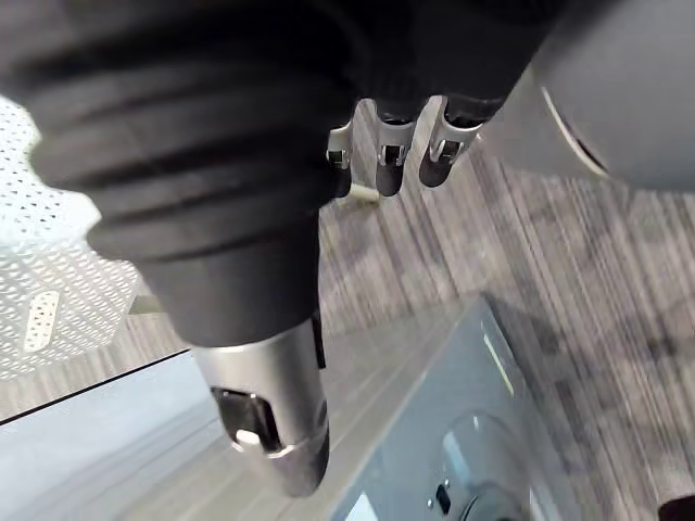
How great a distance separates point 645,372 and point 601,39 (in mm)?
618

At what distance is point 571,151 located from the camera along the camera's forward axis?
0.161m

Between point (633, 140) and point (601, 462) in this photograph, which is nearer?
point (633, 140)

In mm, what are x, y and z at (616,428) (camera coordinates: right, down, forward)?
(469, 259, 544)

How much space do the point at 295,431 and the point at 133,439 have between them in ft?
2.110

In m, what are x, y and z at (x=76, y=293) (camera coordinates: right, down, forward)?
(-0.252, 0.020, 0.323)

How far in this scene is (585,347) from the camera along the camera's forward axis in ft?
1.793

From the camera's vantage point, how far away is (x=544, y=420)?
0.595 meters

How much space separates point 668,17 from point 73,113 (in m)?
0.142

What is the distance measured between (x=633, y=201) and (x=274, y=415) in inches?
25.12

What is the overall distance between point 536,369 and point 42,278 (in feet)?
2.300

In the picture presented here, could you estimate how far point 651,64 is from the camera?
0.098 meters

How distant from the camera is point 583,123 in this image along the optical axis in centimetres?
13.9

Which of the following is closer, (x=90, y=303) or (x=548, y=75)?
(x=548, y=75)

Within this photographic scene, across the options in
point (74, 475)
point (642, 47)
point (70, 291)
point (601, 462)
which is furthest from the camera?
point (601, 462)

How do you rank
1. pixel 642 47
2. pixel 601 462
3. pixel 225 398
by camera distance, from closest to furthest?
pixel 225 398
pixel 642 47
pixel 601 462

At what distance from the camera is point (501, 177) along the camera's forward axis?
56.6cm

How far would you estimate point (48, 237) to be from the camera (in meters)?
0.271

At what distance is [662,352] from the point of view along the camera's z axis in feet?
1.637

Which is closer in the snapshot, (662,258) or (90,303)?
(90,303)

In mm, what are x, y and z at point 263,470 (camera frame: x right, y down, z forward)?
(-15, 40, 68)

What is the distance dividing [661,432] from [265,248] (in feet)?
2.468

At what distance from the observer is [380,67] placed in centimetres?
6.7
